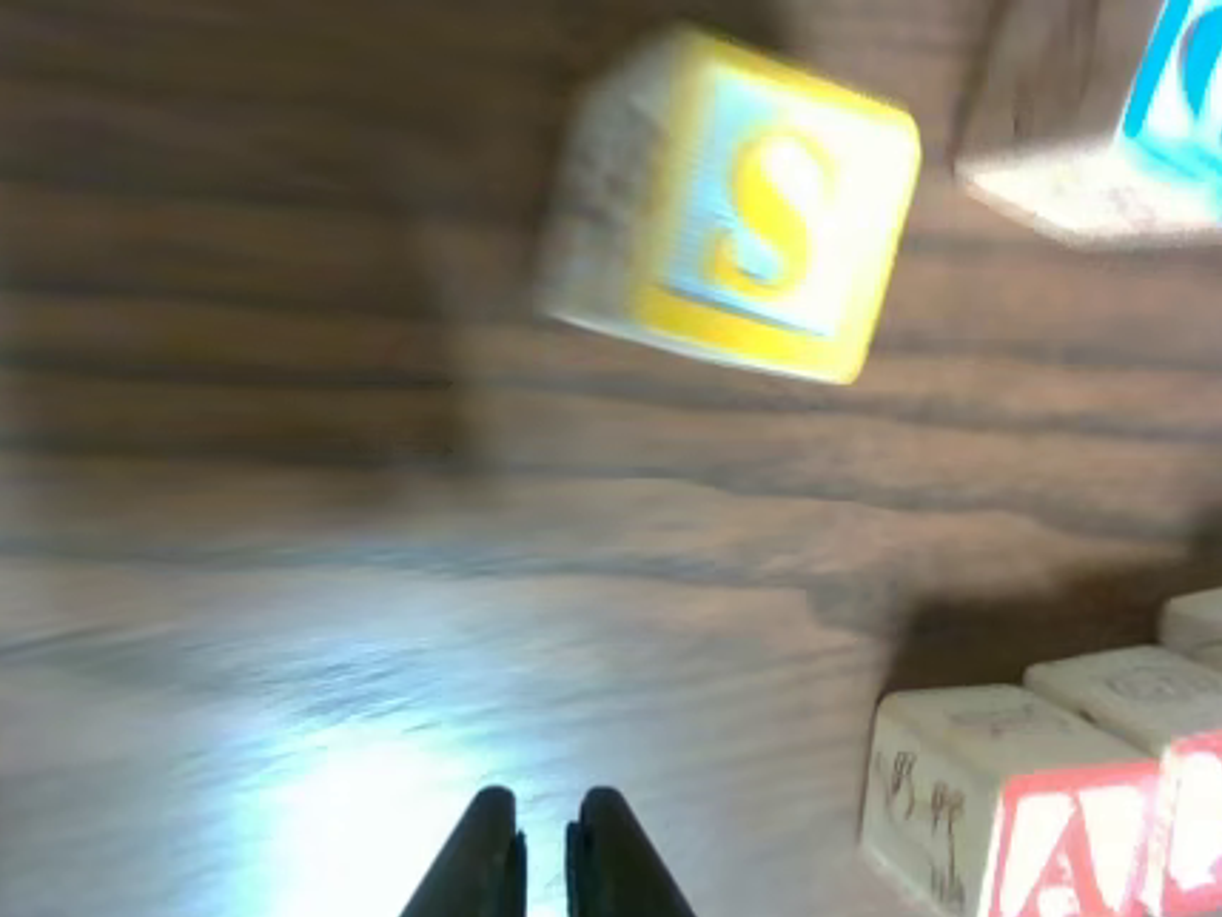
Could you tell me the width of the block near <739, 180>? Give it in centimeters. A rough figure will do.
4 centimeters
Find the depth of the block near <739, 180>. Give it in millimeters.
99 millimeters
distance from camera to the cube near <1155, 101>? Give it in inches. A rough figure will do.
4 inches
